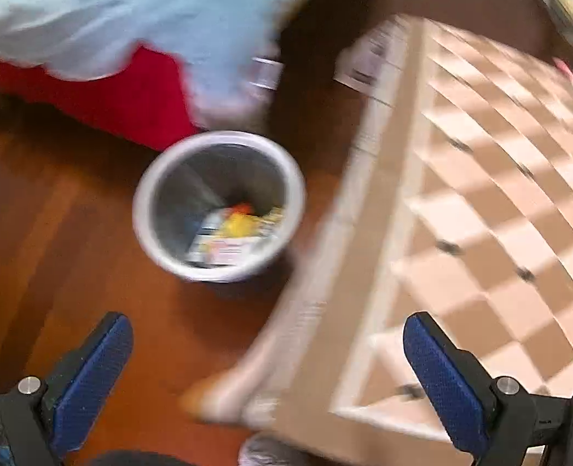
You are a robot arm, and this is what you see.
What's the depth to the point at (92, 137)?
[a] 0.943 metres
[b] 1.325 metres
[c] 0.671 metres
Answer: a
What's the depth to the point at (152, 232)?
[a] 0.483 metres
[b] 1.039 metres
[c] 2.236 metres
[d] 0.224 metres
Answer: a
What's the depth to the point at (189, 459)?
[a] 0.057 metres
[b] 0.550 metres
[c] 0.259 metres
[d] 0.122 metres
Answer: b
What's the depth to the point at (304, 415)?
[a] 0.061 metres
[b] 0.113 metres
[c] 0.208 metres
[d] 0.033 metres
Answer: c
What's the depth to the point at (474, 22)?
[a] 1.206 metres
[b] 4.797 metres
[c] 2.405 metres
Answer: a
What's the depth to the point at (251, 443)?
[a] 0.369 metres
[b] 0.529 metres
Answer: b
